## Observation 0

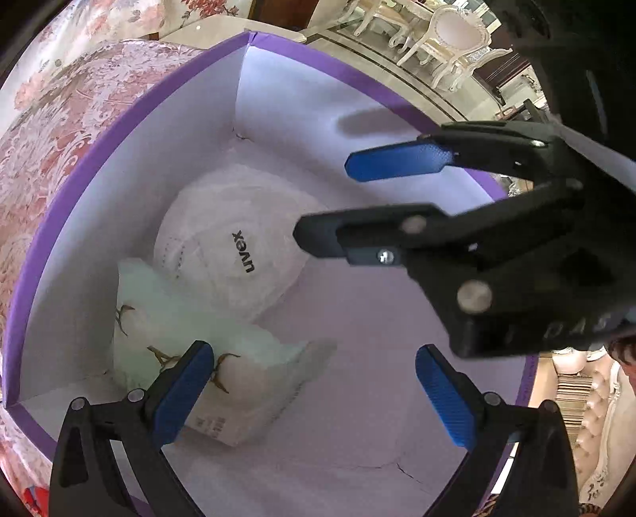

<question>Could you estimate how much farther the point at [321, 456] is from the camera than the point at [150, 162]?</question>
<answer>Estimated 5.4 cm.</answer>
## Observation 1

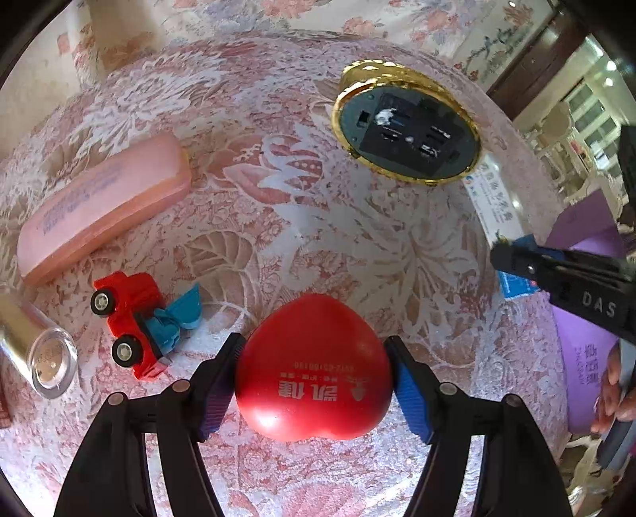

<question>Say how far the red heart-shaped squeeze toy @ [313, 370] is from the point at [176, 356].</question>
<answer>About 7.6 cm apart.</answer>
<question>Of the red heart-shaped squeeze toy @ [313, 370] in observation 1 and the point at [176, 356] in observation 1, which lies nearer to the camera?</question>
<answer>The red heart-shaped squeeze toy @ [313, 370] in observation 1.</answer>
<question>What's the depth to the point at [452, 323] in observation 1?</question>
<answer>Looks like 14.0 cm.</answer>
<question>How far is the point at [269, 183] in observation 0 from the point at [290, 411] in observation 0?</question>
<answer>Somewhere around 19.7 cm.</answer>
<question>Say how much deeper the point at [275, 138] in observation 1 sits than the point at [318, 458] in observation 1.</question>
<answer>5.3 cm, approximately.</answer>
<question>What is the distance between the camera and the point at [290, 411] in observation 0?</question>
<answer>18.9 cm.</answer>
